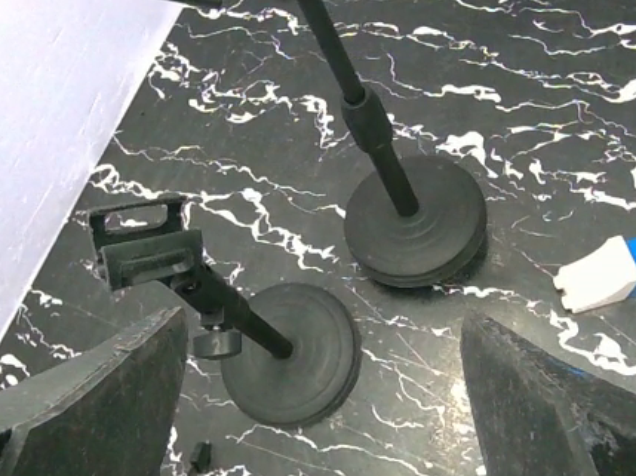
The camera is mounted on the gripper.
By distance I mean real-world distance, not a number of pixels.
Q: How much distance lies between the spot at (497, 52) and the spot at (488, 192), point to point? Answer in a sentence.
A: They're about 0.140 metres apart.
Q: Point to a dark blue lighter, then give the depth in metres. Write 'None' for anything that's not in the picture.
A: None
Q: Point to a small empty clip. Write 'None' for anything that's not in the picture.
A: (141, 251)
